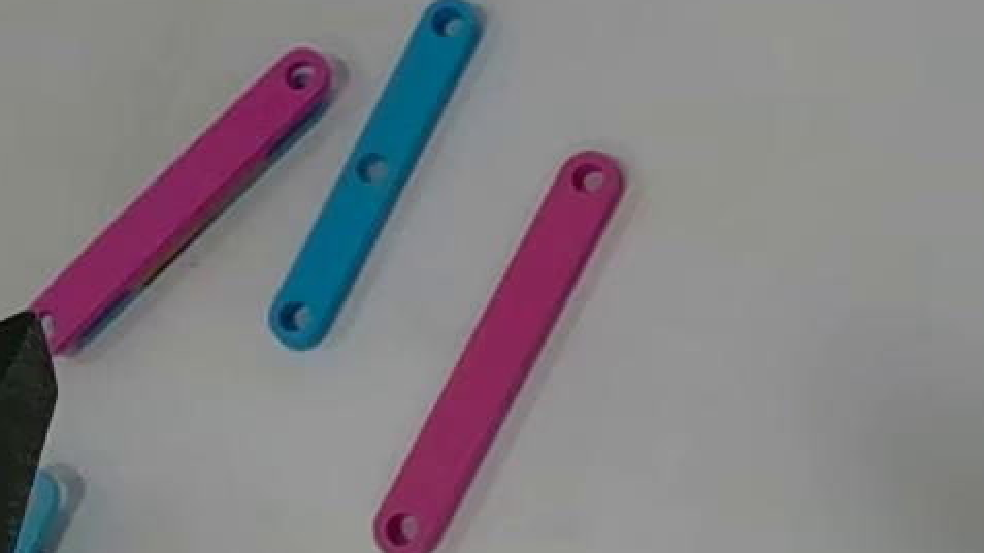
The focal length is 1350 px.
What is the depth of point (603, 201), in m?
0.385
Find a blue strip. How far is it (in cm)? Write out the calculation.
Position in the image: (448, 29)
Edges: (286, 346), (464, 1)
Apparent span = √((464 − 286)² + (346 − 1)²) = 388 px
Physical span ≈ 12.0 cm
Distance from the camera = focal length × physical span / apparent span = 1350 × 12.0 / 388 = 41.8 cm
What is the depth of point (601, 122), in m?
0.397
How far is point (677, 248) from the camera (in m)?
0.380
